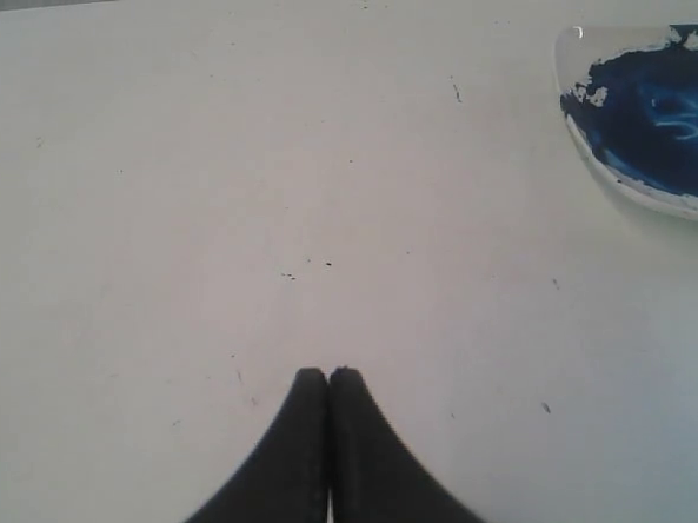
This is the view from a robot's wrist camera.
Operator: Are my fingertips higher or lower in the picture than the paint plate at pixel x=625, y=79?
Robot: Lower.
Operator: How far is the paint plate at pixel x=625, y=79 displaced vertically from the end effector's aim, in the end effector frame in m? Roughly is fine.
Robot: Up: 0.04 m.
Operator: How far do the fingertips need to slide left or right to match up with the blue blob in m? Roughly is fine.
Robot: Right: 0.20 m.
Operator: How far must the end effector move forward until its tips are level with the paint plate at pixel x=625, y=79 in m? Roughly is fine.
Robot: 0.33 m.
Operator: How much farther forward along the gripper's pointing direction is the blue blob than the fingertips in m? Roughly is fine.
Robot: 0.27 m.
